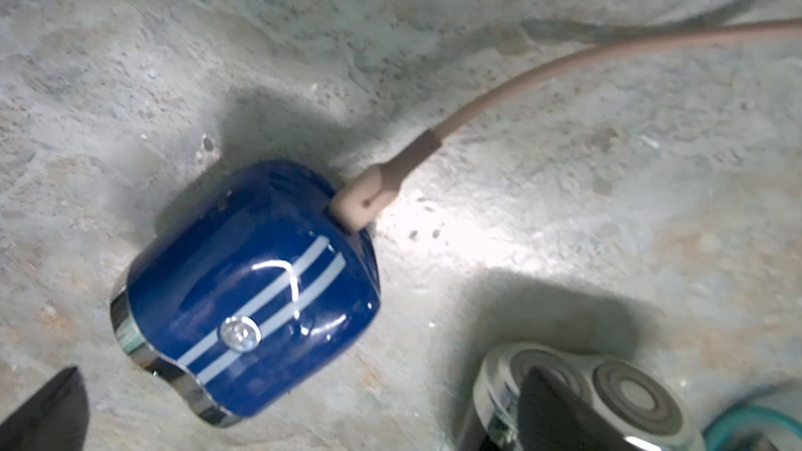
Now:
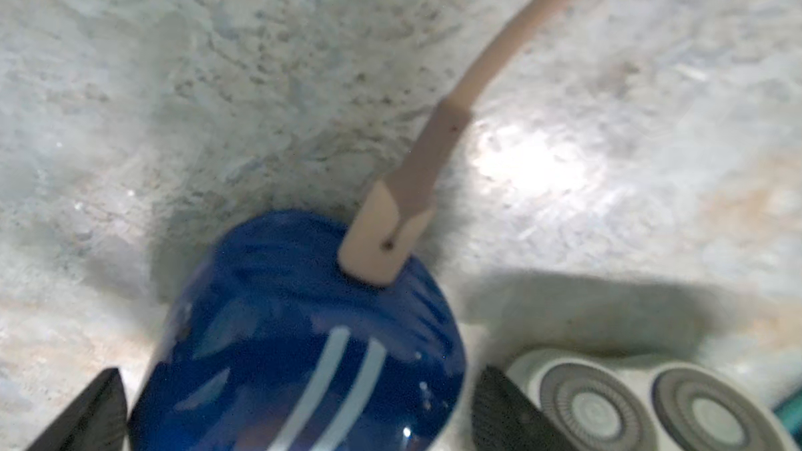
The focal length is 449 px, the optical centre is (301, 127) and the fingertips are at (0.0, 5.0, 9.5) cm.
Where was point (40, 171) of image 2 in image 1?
[203, 140]
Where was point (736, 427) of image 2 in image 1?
[650, 400]
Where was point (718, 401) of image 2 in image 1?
[640, 384]
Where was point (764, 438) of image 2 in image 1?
[669, 409]
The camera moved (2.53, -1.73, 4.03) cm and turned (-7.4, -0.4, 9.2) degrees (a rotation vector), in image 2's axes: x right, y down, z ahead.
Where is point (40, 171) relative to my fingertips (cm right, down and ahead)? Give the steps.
Same point in image 1: (203, 140)
Lens distortion: small
With the camera's turn undone = (203, 140) rotated by (7.4, 0.4, -9.2) degrees = (205, 97)
Parallax in x = 205 - 40 = 165 px
Pixels from centre = 205 - 301 = -96 px
Depth = (focal length · move right - pixels from centre · move ahead) / parallax = (449 · 2.53 - (-96) · 4.03) / 165 = (1135.97 - (-386.88)) / 165 = 1522.85 / 165 = 9.2 cm
Right of the camera = (x - centre x) · depth / focal length = (40 - 301) · 9.2 / 449 = -5.3 cm
Down from the camera = (y - centre y) · depth / focal length = (171 - 127) · 9.2 / 449 = 0.9 cm
From the fingertips = (right, down, depth) - fingertips = (-5.3, 0.9, 9.2) - (0.0, 5.0, 9.5) = (-5.3, -4.1, -0.3) cm
Between the fingers? no
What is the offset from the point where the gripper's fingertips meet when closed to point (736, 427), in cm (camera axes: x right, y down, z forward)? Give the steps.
Same point in image 1: (650, 400)
Lens distortion: small
With the camera's turn undone = (650, 400) rotated by (7.4, 0.4, -9.2) degrees = (667, 273)
Parallax in y = 273 - 427 = -154 px
Pixels from centre = 273 - 127 = 146 px
Depth = (focal length · move down - pixels from centre · move ahead) / parallax = (449 · (-1.73) - 146 · 4.03) / (-154) = (-776.77 - 588.38) / (-154) = -1365.15 / (-154) = 8.9 cm
Right of the camera ≈ 8.7 cm
Down from the camera ≈ 5.6 cm
From the fingertips = (right, down, depth) - fingertips = (8.7, 5.6, 8.9) - (0.0, 5.0, 9.5) = (8.7, 0.6, -0.6) cm
Between the fingers? no
